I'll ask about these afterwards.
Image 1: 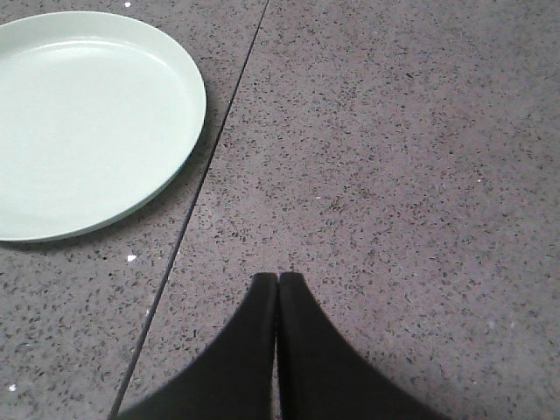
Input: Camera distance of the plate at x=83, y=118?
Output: 0.287 meters.
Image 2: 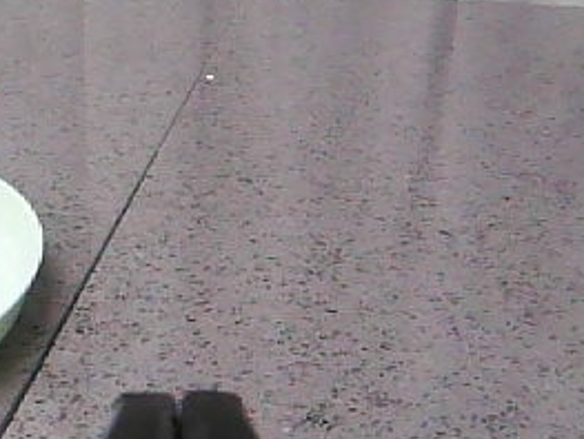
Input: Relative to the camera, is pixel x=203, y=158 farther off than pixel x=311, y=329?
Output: Yes.
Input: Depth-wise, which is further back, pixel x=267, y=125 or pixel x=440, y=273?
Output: Pixel x=267, y=125.
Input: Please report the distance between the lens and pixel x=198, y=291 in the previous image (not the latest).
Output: 0.230 meters.
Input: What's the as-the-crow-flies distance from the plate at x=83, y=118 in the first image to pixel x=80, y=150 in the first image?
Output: 0.027 meters.
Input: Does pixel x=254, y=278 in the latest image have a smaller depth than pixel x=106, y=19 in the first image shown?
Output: No.
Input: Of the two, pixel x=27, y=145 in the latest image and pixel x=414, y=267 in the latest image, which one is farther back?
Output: Pixel x=27, y=145 in the latest image.
